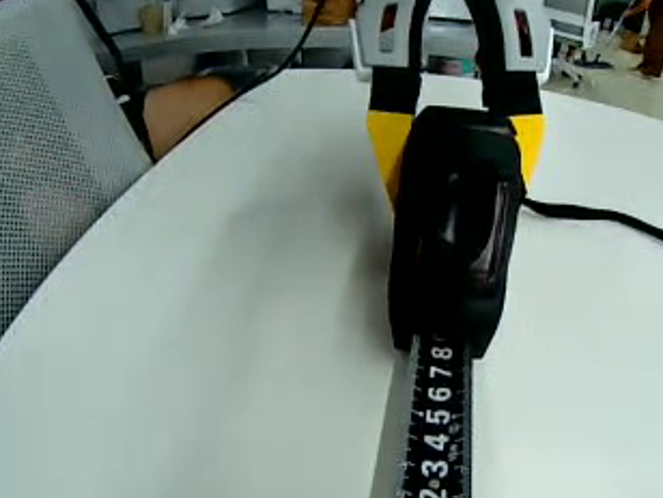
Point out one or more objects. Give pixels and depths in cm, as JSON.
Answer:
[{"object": "blade", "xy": [440, 443], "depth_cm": 13.0}, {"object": "case", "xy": [457, 227], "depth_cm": 15.0}]

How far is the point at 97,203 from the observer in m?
0.315

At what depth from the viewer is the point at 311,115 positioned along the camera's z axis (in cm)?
40.0

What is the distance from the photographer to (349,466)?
142mm

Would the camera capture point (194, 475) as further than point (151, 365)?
No

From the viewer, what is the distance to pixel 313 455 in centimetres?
14.6

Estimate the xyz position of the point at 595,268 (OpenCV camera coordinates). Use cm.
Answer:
(14.2, 0.7, 21.7)

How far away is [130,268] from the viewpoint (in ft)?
0.786

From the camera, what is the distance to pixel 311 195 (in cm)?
28.5

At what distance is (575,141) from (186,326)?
34.7cm

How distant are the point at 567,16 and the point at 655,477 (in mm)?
3872

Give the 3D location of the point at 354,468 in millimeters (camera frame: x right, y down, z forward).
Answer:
(5, 74, 141)

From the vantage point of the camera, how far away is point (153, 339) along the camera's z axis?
196 mm

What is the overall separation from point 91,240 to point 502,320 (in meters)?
0.250

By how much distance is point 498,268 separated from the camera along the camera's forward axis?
14.9 cm

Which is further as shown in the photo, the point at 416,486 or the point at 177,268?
the point at 177,268

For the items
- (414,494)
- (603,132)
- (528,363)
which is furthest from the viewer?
(603,132)

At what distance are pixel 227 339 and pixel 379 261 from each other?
0.085 meters
